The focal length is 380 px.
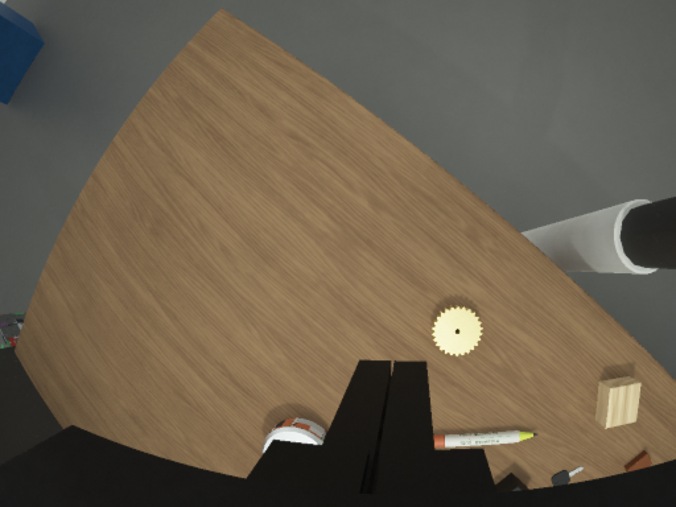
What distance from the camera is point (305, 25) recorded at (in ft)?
4.61

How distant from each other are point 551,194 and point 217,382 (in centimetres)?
125.2

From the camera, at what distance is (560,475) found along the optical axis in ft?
1.17

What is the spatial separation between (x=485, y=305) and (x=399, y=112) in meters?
1.10

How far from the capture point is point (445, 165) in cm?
128.1

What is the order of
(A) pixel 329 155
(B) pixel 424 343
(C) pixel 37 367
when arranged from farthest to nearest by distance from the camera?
(C) pixel 37 367 > (A) pixel 329 155 > (B) pixel 424 343

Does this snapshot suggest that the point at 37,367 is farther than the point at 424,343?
Yes

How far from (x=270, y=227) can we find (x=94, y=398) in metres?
0.41

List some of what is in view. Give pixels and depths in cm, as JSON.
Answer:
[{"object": "key", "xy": [564, 477], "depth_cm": 35.5}, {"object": "marker", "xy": [481, 439], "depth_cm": 36.8}, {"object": "gear", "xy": [460, 337], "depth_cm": 37.3}, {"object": "block", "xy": [617, 402], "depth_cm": 32.1}]

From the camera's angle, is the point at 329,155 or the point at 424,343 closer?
the point at 424,343

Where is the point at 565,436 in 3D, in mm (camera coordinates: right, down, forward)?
(265, 228, 360)

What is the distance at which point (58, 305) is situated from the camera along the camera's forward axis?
0.51 metres

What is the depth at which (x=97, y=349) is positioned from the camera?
1.596ft

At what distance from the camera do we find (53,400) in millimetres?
513

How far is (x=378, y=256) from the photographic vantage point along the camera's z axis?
1.342ft

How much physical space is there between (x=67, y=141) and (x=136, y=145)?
1741 mm

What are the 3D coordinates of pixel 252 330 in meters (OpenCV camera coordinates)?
(-0.102, 0.090, 0.435)

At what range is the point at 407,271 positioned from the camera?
40.2 cm
